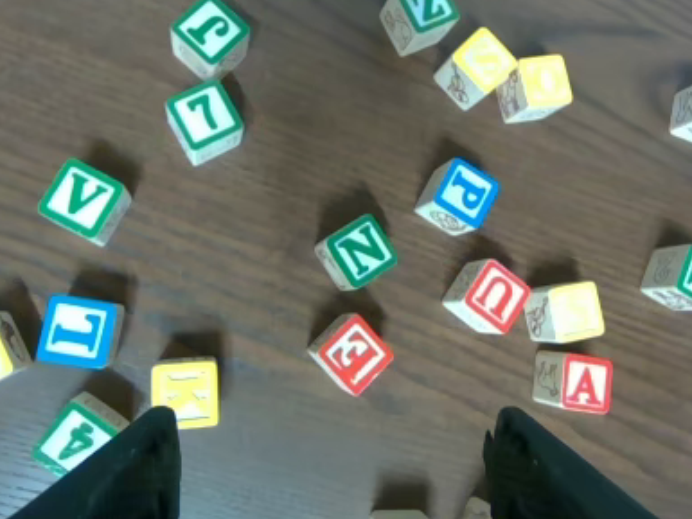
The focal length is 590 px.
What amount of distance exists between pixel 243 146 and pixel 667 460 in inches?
12.47

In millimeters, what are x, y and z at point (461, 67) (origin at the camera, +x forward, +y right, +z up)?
(325, 64, 108)

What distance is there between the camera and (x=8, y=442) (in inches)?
11.10

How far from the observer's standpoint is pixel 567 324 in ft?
1.061

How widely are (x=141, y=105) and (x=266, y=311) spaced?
0.131 meters

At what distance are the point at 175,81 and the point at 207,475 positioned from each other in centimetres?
21.1

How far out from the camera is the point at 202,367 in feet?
0.909

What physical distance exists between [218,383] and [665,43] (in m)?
0.364

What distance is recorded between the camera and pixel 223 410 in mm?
307

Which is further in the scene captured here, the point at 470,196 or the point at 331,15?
the point at 331,15

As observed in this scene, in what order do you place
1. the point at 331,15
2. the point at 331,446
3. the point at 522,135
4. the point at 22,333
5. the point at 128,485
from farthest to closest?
the point at 522,135 → the point at 331,15 → the point at 331,446 → the point at 22,333 → the point at 128,485

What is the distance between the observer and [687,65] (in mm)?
396

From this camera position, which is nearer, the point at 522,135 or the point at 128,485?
the point at 128,485

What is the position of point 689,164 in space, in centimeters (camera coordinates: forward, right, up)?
(38.9, 22.7, 6.3)

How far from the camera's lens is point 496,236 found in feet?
1.154

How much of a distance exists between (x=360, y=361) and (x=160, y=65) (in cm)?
19.3

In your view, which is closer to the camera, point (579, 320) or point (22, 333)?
point (22, 333)

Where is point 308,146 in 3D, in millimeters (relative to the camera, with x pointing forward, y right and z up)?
(330, -22, 64)

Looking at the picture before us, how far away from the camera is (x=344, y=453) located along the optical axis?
31.9cm

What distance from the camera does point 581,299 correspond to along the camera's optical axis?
12.84 inches

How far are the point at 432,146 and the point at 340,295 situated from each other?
0.105 m

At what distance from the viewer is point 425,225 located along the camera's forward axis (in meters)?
0.342

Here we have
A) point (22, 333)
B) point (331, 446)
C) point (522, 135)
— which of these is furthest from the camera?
point (522, 135)
